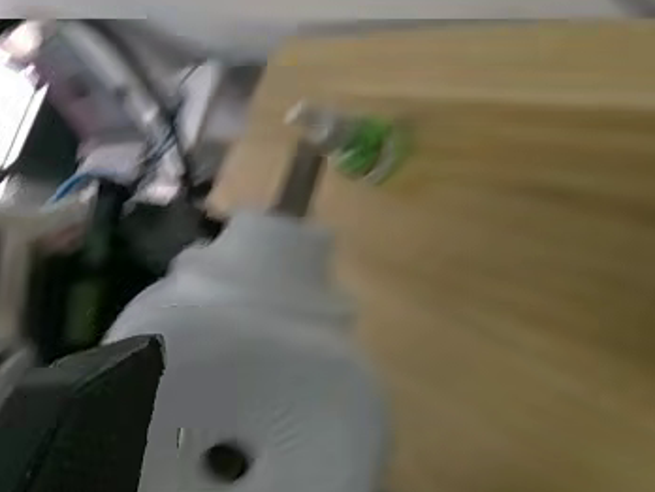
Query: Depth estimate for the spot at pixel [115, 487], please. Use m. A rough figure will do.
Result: approx. 0.08 m
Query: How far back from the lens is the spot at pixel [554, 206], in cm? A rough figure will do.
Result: approx. 37 cm
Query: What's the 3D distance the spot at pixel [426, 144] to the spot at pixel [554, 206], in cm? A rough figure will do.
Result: approx. 12 cm
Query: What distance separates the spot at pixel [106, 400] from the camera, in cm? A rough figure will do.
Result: approx. 8 cm
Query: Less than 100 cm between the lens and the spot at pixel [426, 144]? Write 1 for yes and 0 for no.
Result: 1
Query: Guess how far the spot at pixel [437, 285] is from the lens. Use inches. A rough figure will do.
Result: approx. 16 in
